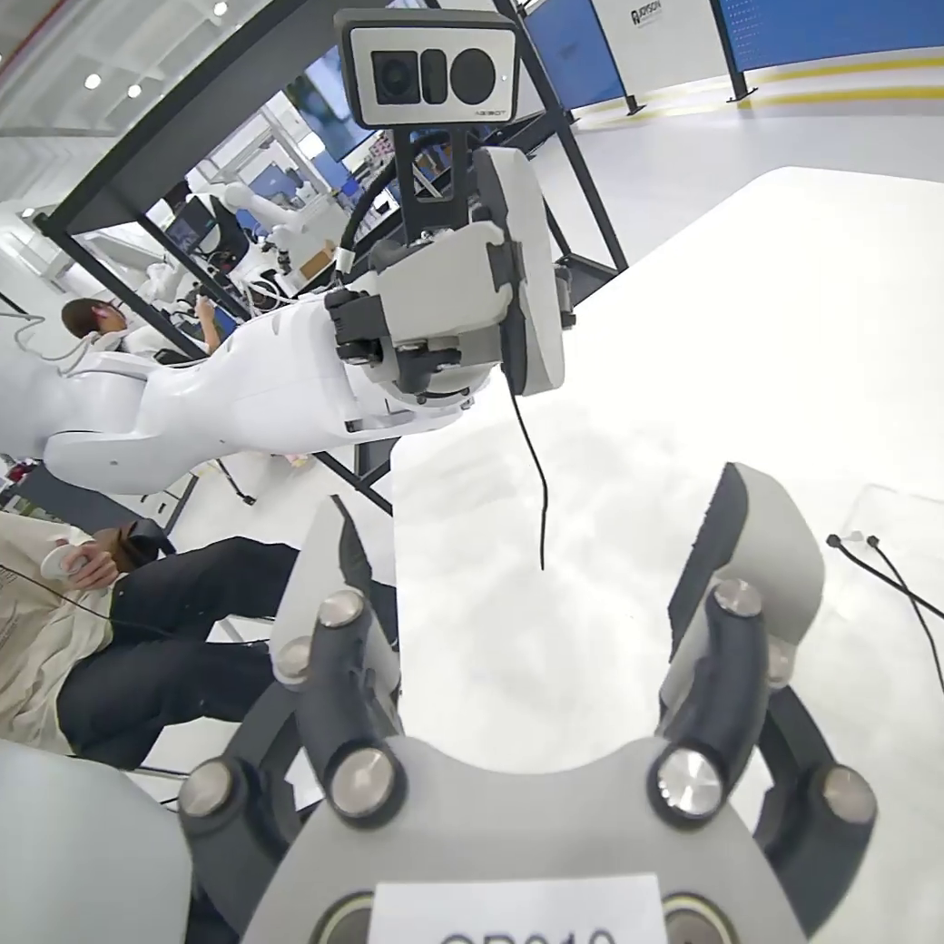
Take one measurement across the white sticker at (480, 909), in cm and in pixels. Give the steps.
Physical size ≈ 3.4 cm
Edge pixels: (373, 909), (662, 909)
Size in the image = 662 - 373 = 289 px
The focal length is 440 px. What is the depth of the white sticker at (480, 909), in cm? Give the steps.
Depth = focal length × physical size / size in the image = 440 × 3.4 / 289 = 5.2 cm
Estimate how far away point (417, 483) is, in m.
0.473
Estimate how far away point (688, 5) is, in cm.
218.0
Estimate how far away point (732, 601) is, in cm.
7.6
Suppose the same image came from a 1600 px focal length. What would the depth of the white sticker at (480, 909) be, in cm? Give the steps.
Depth = focal length × physical size / size in the image = 1600 × 3.4 / 289 = 18.8 cm
